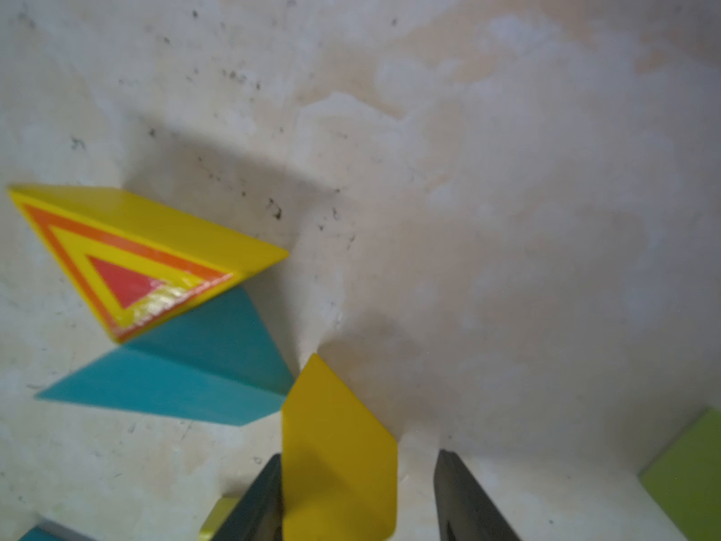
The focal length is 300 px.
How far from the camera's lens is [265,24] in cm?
8.0

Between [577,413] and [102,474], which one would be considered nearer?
[577,413]

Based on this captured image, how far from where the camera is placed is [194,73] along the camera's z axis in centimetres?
8.6

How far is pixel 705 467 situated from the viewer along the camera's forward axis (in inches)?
3.04

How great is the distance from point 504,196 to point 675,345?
0.061 metres

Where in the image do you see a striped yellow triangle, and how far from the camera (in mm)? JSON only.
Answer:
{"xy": [135, 261], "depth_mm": 68}

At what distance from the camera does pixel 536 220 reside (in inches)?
3.14

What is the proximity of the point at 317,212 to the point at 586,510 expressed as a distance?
0.125 metres

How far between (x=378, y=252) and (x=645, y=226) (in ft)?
0.225

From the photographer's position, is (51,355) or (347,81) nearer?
(347,81)

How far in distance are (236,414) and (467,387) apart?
2.86 inches

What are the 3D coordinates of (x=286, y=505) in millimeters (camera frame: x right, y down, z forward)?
(-18, 54, 72)

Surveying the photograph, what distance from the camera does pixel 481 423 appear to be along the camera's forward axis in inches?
3.71

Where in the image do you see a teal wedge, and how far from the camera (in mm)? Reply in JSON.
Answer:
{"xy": [192, 369], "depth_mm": 70}

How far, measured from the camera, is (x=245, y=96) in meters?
0.085

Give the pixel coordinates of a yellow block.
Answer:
(337, 449)

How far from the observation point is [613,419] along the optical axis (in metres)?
0.087

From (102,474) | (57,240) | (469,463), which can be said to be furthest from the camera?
(102,474)

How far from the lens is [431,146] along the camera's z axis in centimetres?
8.0

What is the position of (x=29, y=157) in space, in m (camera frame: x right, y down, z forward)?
(-0.103, -0.033, 0.099)
